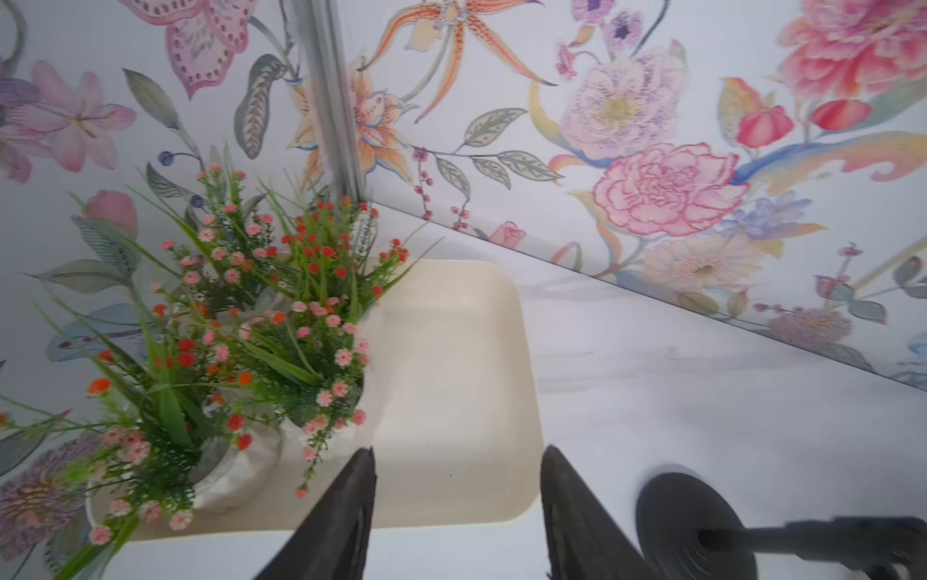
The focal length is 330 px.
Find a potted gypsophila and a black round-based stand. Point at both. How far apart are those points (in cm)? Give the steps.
Potted gypsophila: pixel (169, 436), depth ≈ 21.9 cm
Black round-based stand: pixel (681, 506), depth ≈ 33.4 cm
Difference in the image plane ≈ 44.0 cm
Depth difference = 33.4 - 21.9 = 11.5 cm
Total distance = √(difference in the image plane² + depth difference²) = √(44.0² + 11.5²) = 45.5 cm
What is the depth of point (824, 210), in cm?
35.7
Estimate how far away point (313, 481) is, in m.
0.319
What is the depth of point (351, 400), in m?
0.254
